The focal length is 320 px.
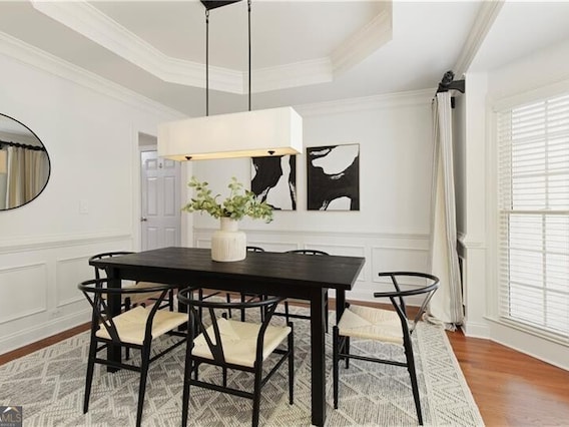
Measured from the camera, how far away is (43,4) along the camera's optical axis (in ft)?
7.32

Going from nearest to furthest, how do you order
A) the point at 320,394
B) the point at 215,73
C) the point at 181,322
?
the point at 320,394, the point at 181,322, the point at 215,73

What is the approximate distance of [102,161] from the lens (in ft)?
11.4

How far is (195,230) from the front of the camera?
198 inches

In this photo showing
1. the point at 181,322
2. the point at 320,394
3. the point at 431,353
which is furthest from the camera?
the point at 431,353

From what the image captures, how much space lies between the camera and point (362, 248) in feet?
13.5

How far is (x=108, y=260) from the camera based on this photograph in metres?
2.42

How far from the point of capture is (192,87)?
362 cm

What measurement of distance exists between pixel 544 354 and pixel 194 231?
434 centimetres

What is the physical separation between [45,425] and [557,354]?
3.42 m

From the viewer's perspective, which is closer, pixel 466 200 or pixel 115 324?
pixel 115 324

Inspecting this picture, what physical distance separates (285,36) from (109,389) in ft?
10.3

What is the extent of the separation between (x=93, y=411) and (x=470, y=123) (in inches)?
143

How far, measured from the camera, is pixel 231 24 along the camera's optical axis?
2.76 metres

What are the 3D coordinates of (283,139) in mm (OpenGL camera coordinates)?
(-4, 512, -2221)

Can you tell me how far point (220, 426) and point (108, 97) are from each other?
3401 millimetres

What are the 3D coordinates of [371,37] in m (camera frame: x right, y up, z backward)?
(0.76, 1.55, -2.82)

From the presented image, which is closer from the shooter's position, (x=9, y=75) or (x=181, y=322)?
(x=181, y=322)

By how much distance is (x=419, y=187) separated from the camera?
389 cm

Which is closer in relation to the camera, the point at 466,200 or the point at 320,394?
the point at 320,394

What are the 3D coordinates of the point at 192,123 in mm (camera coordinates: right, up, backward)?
(-701, 684, -2429)

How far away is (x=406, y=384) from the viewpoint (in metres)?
2.14

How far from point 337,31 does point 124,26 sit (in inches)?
73.4
